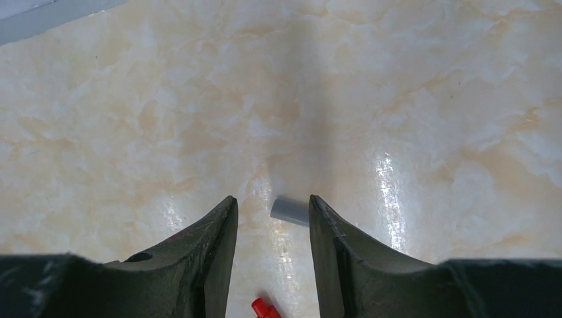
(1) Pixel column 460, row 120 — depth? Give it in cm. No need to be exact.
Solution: roughly 17 cm
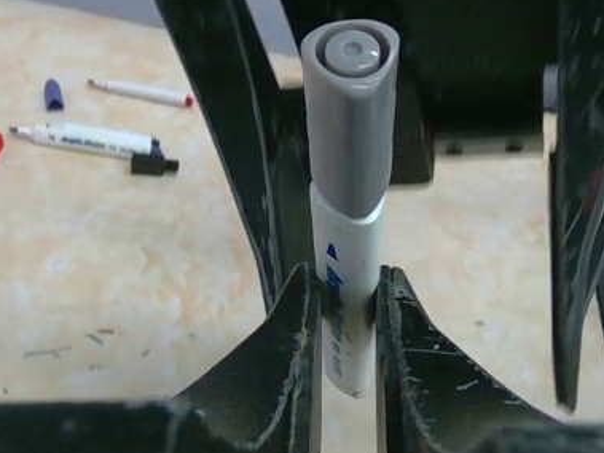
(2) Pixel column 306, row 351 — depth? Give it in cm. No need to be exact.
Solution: roughly 10 cm
